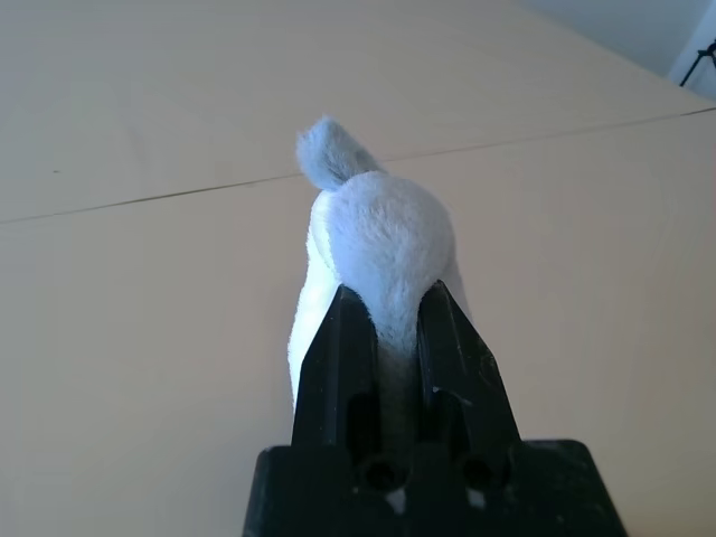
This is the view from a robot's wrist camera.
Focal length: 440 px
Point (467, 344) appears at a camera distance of 9 centimeters.
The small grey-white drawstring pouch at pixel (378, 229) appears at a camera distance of 11 centimeters.
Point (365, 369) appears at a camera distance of 8 centimeters.
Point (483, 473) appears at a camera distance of 6 centimeters.
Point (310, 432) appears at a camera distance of 7 centimeters.
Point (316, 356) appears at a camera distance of 9 centimeters.
